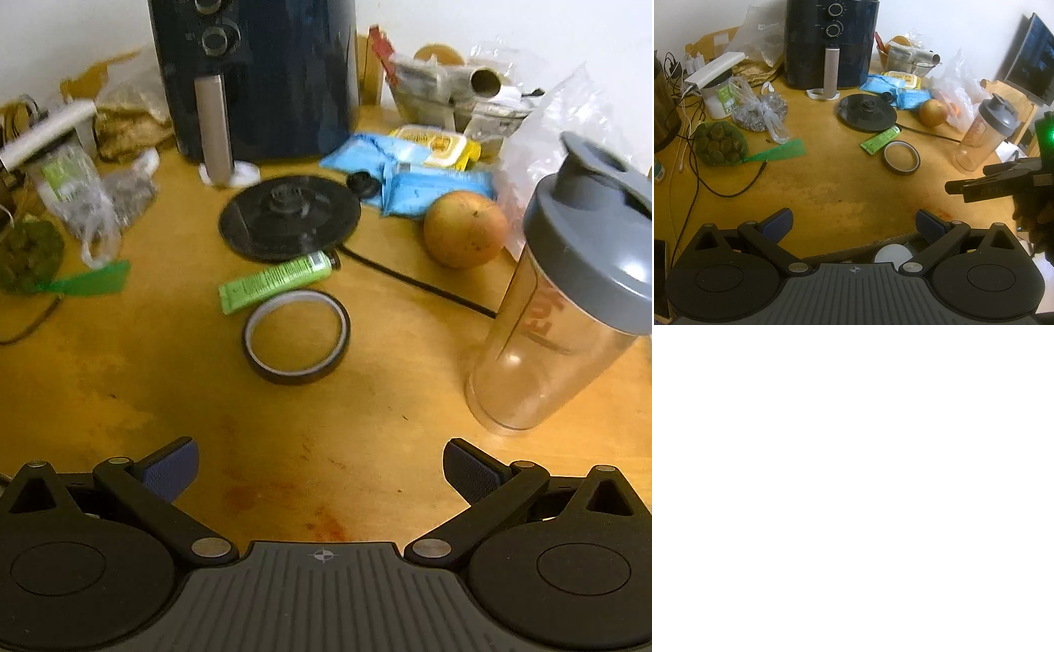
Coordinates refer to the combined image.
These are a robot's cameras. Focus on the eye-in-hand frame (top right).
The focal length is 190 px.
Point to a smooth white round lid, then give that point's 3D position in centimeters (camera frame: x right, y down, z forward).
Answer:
(893, 254), at (4.3, 10.0, 19.2)

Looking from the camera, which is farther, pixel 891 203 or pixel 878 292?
pixel 891 203

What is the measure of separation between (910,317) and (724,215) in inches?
12.57

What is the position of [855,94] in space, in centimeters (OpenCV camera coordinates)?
(0.3, -16.8, 46.3)

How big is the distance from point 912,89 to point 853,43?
0.200 meters

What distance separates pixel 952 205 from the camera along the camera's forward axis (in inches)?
12.86

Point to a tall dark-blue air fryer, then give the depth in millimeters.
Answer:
(832,39), 371 millimeters

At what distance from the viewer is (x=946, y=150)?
1.346ft

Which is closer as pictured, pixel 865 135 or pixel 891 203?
pixel 891 203

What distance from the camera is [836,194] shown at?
1.025 ft

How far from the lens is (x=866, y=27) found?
35.7cm

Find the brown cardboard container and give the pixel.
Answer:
(898, 238)

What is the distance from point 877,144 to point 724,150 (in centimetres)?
28.9

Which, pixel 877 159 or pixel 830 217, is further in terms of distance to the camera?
pixel 877 159

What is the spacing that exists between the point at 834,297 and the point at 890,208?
0.890ft

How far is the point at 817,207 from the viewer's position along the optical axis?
29.4 cm

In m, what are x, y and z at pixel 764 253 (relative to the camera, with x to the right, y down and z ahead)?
(-0.037, 0.037, 0.067)

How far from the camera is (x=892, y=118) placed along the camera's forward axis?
424 mm

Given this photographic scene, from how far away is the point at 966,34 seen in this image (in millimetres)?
616

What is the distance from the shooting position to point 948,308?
3.9 centimetres
